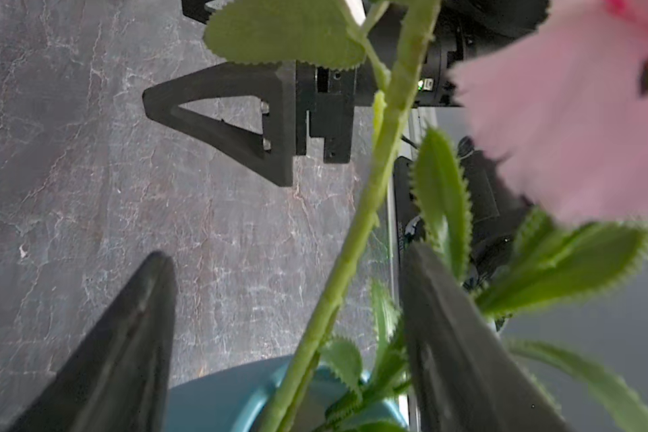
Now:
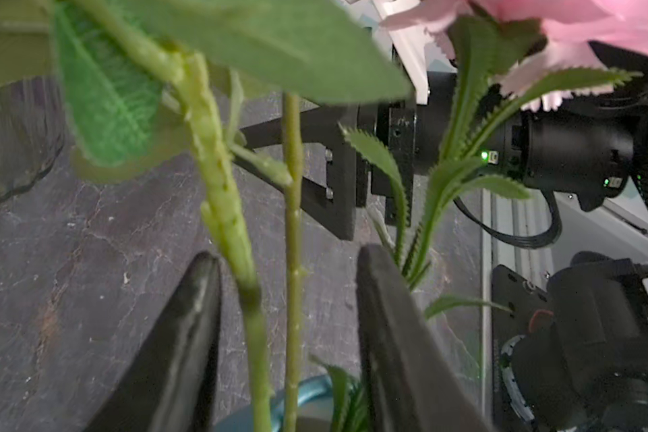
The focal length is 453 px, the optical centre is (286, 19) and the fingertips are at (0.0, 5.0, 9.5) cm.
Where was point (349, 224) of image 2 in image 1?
[288, 171]
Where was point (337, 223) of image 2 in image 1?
[276, 171]
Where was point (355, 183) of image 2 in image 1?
[294, 133]
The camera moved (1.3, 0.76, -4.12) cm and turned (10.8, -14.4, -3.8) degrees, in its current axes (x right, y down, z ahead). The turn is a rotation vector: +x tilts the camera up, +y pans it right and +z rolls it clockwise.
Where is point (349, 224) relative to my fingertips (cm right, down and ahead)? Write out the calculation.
In image 1: (288, 171)
Lens distortion: small
With the camera's turn undone = (288, 171) rotated by (-10.8, 14.4, 3.8) degrees = (396, 285)
Shift in y = 285 - 224 = 61 px
Pixels from centre = 285 - 19 = 266 px
Depth = (focal length * move down - pixels from centre * move ahead) / shift = (453 * 0.76 - 266 * (-4.12)) / 61 = (344.28 - (-1095.92)) / 61 = 1440.2 / 61 = 23.6 cm
Right of the camera ~ 3.3 cm
Down from the camera ~ 10.0 cm
From the fingertips = (right, down, depth) - fingertips = (3.3, 10.0, 23.6) - (0.0, 5.0, 9.5) = (3.3, 5.0, 14.1) cm
Would the fingertips close on that exact spot? no
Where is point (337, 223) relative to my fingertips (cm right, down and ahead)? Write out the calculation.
In image 1: (276, 171)
Lens distortion: small
With the camera's turn undone = (276, 171) rotated by (-10.8, 14.4, 3.8) degrees = (382, 282)
Shift in y = 282 - 223 = 59 px
Pixels from centre = 282 - 19 = 263 px
Depth = (focal length * move down - pixels from centre * move ahead) / shift = (453 * 0.76 - 263 * (-4.12)) / 59 = (344.28 - (-1083.56)) / 59 = 1427.84 / 59 = 24.2 cm
Right of the camera ~ 2.7 cm
Down from the camera ~ 10.2 cm
From the fingertips = (right, down, depth) - fingertips = (2.7, 10.2, 24.2) - (0.0, 5.0, 9.5) = (2.7, 5.2, 14.7) cm
Would the fingertips close on that exact spot? no
